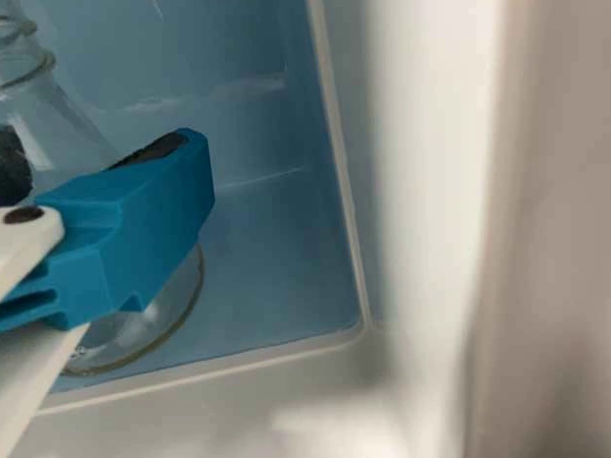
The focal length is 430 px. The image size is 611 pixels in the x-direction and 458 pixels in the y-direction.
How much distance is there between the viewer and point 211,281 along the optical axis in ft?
0.661

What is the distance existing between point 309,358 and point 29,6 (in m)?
0.202

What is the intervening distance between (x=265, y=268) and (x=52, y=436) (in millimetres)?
103

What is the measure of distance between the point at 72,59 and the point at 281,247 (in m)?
0.139

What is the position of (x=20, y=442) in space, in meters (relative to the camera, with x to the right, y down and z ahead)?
(-0.104, 0.078, 0.156)

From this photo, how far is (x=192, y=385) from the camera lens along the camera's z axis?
0.162 metres

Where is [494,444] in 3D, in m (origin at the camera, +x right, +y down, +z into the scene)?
(0.030, 0.034, 0.069)

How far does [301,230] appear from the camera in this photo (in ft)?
0.712

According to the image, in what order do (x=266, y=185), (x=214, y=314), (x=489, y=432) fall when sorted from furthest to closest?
(x=266, y=185) → (x=214, y=314) → (x=489, y=432)

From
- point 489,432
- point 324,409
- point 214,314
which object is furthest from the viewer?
point 214,314

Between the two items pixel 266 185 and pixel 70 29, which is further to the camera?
pixel 266 185

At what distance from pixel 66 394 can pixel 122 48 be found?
159mm

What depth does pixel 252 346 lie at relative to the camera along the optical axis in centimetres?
16.9

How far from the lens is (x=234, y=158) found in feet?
0.823

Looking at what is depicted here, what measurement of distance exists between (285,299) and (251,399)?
45 mm

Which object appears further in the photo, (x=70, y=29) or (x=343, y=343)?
(x=70, y=29)

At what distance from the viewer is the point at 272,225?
0.225 metres

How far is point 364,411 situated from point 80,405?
108 millimetres

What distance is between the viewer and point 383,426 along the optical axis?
0.137m

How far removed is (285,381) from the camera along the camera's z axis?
15.6cm

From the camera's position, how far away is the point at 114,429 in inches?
6.06

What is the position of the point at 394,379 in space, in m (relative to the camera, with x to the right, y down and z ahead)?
(0.028, 0.048, 0.138)

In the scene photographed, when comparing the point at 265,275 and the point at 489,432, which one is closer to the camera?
the point at 489,432
